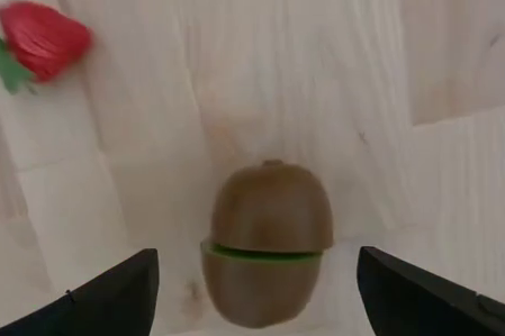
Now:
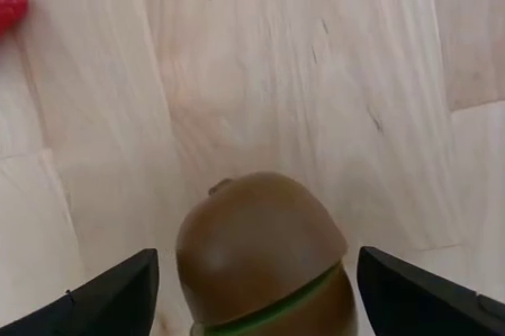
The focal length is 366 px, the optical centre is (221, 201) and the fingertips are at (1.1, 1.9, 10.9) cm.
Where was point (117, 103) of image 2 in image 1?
[159, 115]
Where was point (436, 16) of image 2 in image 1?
[404, 56]
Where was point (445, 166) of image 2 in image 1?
[411, 170]
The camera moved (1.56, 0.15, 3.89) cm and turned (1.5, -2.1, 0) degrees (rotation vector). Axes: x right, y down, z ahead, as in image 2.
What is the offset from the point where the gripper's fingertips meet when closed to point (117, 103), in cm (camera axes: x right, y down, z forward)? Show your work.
In image 1: (159, 115)
Lens distortion: small
With the camera's turn undone = (159, 115) rotated by (-1.5, 2.1, 0) degrees = (173, 125)
Shift in x = 173 - 117 = 56 px
Pixels from centre = 173 - 221 = -48 px
Depth = (focal length * move right - pixels from centre * move ahead) / shift = (366 * 1.56 - (-48) * 3.89) / 56 = (570.96 - (-186.72)) / 56 = 757.68 / 56 = 13.5 cm
Right of the camera = (x - centre x) * depth / focal length = (117 - 221) * 13.5 / 366 = -3.8 cm
Down from the camera = (y - centre y) * depth / focal length = (103 - 201) * 13.5 / 366 = -3.6 cm
Offset = (right, down, depth) - fingertips = (-3.8, -3.6, 13.5) - (1.1, 1.9, 10.9) = (-4.9, -5.5, 2.6) cm
Between the fingers? no
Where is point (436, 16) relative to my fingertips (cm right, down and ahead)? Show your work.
In image 1: (404, 56)
Lens distortion: small
With the camera's turn undone = (404, 56) rotated by (-1.5, 2.1, 0) degrees = (419, 64)
Shift in y = 64 - 16 = 48 px
Pixels from centre = 64 - 201 = -137 px
Depth = (focal length * move down - pixels from centre * move ahead) / shift = (366 * 0.15 - (-137) * 3.89) / 48 = (54.9 - (-532.93)) / 48 = 587.83 / 48 = 12.2 cm
Right of the camera: about 7.3 cm
Down from the camera: about -6.3 cm
Offset = (right, down, depth) - fingertips = (7.3, -6.3, 12.2) - (1.1, 1.9, 10.9) = (6.2, -8.2, 1.3) cm
Between the fingers? no
